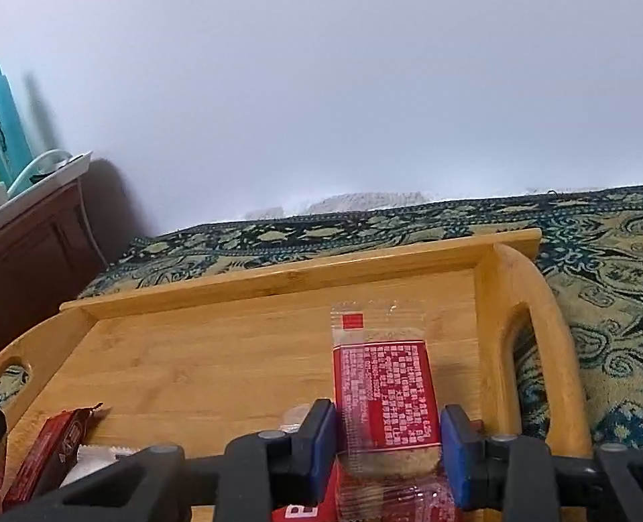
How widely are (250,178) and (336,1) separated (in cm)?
22.4

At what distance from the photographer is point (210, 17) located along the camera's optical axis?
1.615 ft

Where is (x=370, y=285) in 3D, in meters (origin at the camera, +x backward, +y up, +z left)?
(-0.308, -0.015, -0.030)

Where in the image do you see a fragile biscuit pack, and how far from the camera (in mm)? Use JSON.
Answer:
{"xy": [385, 395], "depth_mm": 148}

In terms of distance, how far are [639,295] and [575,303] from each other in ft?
0.129

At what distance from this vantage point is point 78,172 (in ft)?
1.942

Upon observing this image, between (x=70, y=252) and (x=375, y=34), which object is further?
(x=70, y=252)

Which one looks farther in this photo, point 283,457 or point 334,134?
point 334,134

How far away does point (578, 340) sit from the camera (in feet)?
0.717

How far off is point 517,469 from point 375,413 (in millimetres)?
69

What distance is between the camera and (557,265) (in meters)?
0.287

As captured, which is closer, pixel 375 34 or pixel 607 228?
pixel 607 228

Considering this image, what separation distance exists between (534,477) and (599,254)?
0.260 m

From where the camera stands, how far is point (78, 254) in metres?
0.572

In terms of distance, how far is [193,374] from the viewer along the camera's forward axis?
0.907ft

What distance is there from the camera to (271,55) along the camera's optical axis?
495mm

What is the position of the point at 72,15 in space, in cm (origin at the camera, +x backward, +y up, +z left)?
(-53.6, 32.0, 33.3)

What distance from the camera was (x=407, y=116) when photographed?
1.578ft
